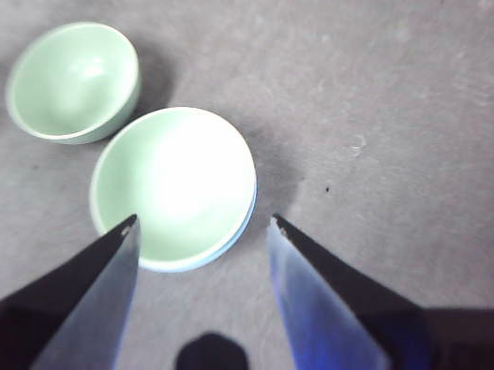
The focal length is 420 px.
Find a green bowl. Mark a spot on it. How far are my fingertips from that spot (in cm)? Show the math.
Where the fingertips would meet: pixel (204, 225), depth ≈ 13.4 cm
Green bowl: pixel (73, 83), depth ≈ 47.3 cm
Forward = object depth - fingertip depth = 47.3 - 13.4 = 33.9 cm
Right of the fingertips ≈ -14.7 cm
Down from the fingertips ≈ -9.3 cm
Distance = √(forward² + right² + down²) = √(33.9² + (-14.7)² + (-9.3)²) = 38.1 cm
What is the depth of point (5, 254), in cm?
41.8
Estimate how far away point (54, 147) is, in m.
0.462
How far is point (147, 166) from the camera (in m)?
0.401
